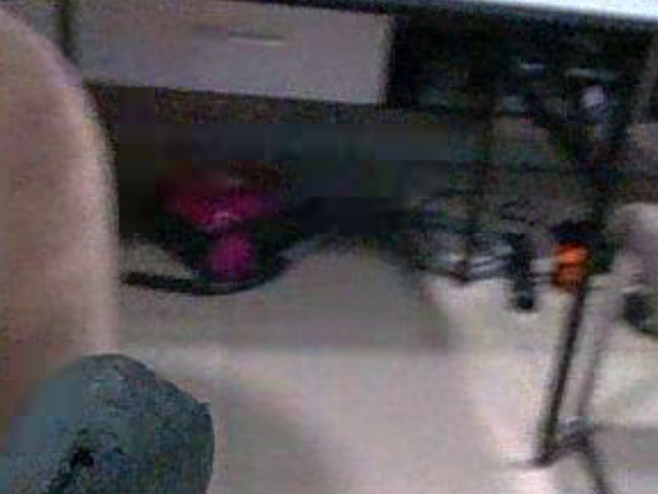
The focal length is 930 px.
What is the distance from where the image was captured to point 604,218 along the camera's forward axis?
115.8 centimetres

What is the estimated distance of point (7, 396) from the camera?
24.69 inches

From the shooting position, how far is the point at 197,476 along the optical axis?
0.331ft

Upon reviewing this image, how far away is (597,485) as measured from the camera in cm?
128.9

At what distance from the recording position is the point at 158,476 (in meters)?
0.085

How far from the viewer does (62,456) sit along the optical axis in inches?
2.95

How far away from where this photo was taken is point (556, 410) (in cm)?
129.3

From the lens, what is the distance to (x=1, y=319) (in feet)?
2.079
